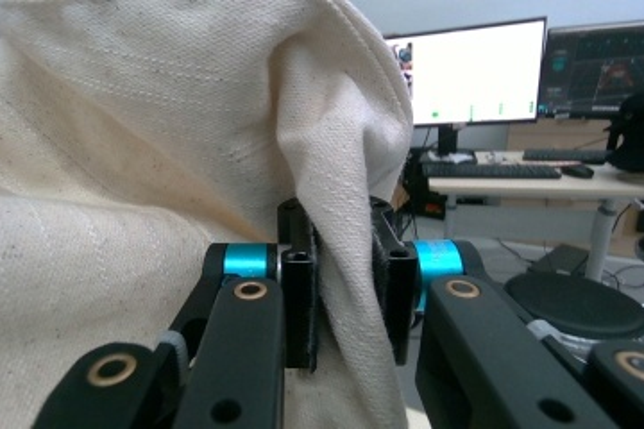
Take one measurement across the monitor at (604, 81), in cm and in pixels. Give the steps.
True size ≈ 32.2 cm
Opposite edges: (604, 25), (604, 118)
Size in the image = 118 - 25 = 93 px
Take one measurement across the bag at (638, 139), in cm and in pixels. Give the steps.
True size ≈ 23.1 cm
Opposite edges: (638, 93), (638, 170)
Size in the image = 170 - 93 = 77 px
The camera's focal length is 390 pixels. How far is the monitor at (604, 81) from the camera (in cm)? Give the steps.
Distance = focal length * true size / size in the image = 390 * 32.2 / 93 = 135.0 cm
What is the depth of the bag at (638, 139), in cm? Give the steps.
Distance = focal length * true size / size in the image = 390 * 23.1 / 77 = 117.0 cm
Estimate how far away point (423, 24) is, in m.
2.665
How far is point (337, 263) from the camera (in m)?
0.087
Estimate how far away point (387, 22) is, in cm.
279.4
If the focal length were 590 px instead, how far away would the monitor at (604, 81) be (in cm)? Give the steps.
Distance = focal length * true size / size in the image = 590 * 32.2 / 93 = 204.3 cm
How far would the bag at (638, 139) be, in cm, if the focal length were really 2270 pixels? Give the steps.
Distance = focal length * true size / size in the image = 2270 * 23.1 / 77 = 681.0 cm
